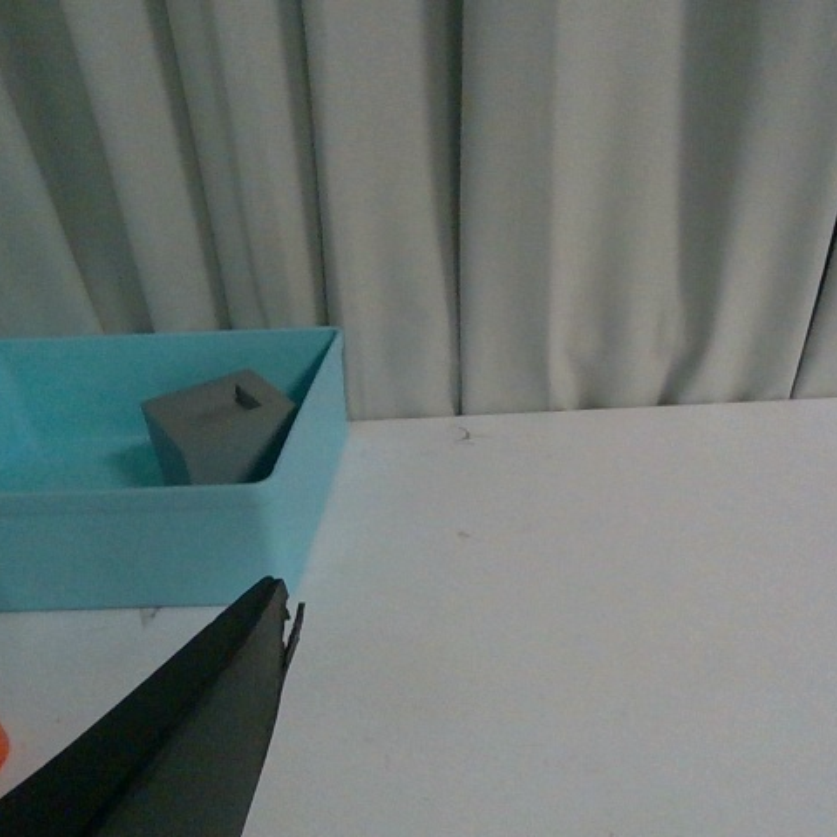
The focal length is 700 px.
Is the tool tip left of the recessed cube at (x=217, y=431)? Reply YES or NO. NO
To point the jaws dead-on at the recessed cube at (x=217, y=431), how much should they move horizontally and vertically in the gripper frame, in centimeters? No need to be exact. 20 cm left and 18 cm down.
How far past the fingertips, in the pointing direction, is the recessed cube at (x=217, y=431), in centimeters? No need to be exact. About 35 cm.
